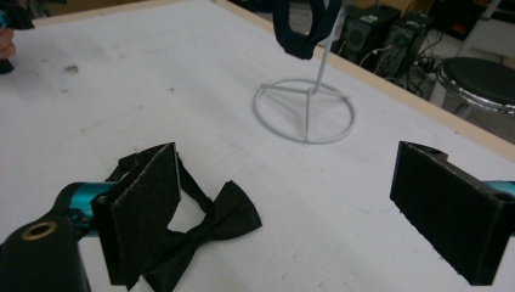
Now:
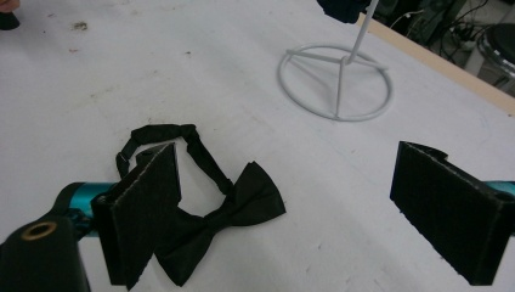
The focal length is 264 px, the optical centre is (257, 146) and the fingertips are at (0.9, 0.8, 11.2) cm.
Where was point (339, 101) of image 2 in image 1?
[308, 126]
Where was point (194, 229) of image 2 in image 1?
[178, 244]
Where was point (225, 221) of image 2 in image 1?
[206, 235]
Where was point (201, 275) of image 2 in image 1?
[184, 287]
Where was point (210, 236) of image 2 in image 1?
[192, 250]
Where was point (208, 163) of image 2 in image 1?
[190, 185]
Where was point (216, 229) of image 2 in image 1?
[198, 243]
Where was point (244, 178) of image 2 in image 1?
[223, 196]
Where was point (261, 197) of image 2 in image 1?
[239, 213]
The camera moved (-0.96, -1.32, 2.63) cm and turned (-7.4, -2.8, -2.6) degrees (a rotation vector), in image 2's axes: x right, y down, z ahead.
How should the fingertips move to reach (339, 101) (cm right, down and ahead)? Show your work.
Same point in image 1: (308, 126)
Lens distortion: small
Without the rotation = (308, 126) rotated by (7.4, 2.8, 2.6) degrees = (324, 93)
Disparity in x = 324 - 339 = -15 px
Pixels from centre = 324 - 257 = 67 px
Depth = (focal length × move right - pixels from centre × move ahead) / disparity = (264 × (-0.96) - 67 × 2.63) / (-15) = (-253.44 - 176.21) / (-15) = -429.65 / (-15) = 28.6 cm
Right of the camera = (x - centre x) × depth / focal length = (339 - 257) × 28.6 / 264 = 8.9 cm
Down from the camera = (y - centre y) × depth / focal length = (101 - 146) × 28.6 / 264 = -4.9 cm
From the fingertips = (right, down, depth) - fingertips = (8.9, -4.9, 28.6) - (0.9, 0.8, 11.2) = (8.0, -5.7, 17.4) cm
Would the fingertips close on that exact spot? no
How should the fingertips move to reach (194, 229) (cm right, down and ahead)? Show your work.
Same point in image 1: (178, 244)
Lens distortion: small
Without the rotation = (178, 244) rotated by (7.4, 2.8, 2.6) degrees = (191, 203)
Disparity in y = 203 - 229 = -26 px
Pixels from centre = 203 - 146 = 57 px
Depth = (focal length × move down - pixels from centre × move ahead) / disparity = (264 × (-1.32) - 57 × 2.63) / (-26) = (-348.48 - 149.91) / (-26) = -498.39 / (-26) = 19.2 cm
Right of the camera = (x - centre x) × depth / focal length = (194 - 257) × 19.2 / 264 = -4.6 cm
Down from the camera = (y - centre y) × depth / focal length = (229 - 146) × 19.2 / 264 = 6.0 cm
From the fingertips = (right, down, depth) - fingertips = (-4.6, 6.0, 19.2) - (0.9, 0.8, 11.2) = (-5.5, 5.2, 8.0) cm
Would the fingertips close on that exact spot? no
